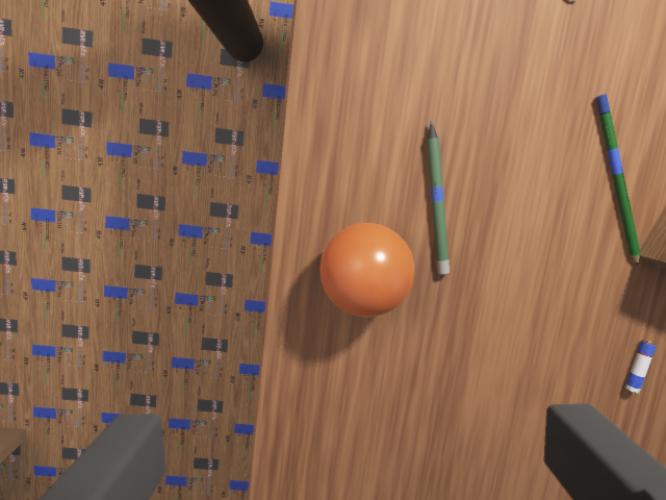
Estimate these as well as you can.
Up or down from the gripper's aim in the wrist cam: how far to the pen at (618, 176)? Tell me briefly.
The pen at (618, 176) is 7.1 cm up.
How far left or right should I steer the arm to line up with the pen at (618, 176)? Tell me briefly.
Estimate: 21.3 cm to the right.
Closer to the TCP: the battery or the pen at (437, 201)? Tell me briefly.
Looks like the pen.
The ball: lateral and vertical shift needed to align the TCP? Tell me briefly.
Roughly 1.6 cm to the right and 1.1 cm up.
